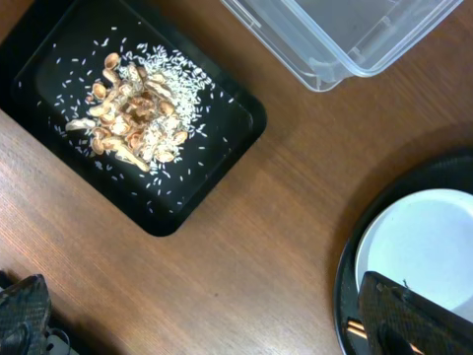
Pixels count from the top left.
From the end effector fingertips to the plate at <437, 245> it is 0.405 metres.
